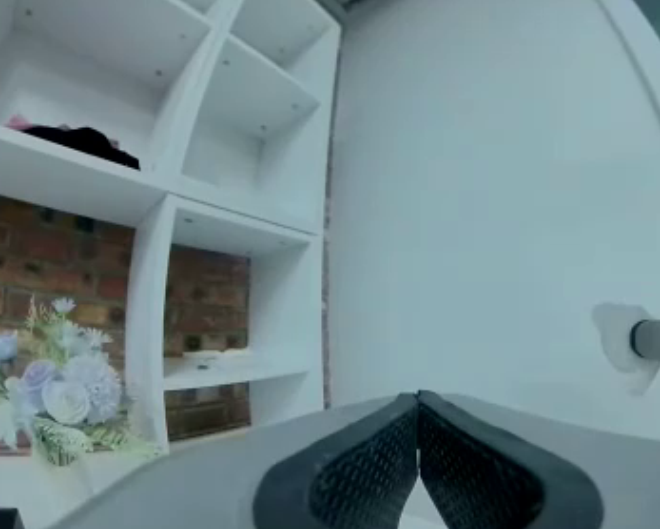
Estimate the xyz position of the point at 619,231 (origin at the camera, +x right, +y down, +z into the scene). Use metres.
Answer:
(0.586, -0.065, 0.400)

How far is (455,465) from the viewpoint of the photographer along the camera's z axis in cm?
7.5

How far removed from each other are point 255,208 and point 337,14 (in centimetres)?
132.9

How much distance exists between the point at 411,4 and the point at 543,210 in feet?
3.486

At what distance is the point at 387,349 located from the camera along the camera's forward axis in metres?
0.773

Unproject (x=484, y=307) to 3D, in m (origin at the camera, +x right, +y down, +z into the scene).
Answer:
(0.353, 0.105, 0.599)

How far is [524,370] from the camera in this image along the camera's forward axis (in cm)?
51.5

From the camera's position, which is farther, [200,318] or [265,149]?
[265,149]

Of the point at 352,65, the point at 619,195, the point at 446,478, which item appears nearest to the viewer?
the point at 446,478

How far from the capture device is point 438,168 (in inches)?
28.84

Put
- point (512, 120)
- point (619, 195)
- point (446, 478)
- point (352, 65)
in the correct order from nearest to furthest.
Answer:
point (446, 478)
point (619, 195)
point (512, 120)
point (352, 65)

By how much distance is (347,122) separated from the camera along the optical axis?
1.030 metres

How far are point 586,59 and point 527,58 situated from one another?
16.8cm

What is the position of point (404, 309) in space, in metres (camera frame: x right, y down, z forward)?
(0.196, 0.123, 0.753)

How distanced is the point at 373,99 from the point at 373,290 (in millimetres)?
691

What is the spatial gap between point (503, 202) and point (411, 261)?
0.287m

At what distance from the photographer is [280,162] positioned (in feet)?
2.235

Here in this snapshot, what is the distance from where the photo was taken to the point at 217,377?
1.324ft

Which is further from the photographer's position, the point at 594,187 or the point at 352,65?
the point at 352,65

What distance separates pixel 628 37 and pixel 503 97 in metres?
0.407

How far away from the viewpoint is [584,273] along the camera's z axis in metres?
0.447

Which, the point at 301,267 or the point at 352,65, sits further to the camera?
the point at 352,65

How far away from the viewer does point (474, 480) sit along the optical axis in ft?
0.215
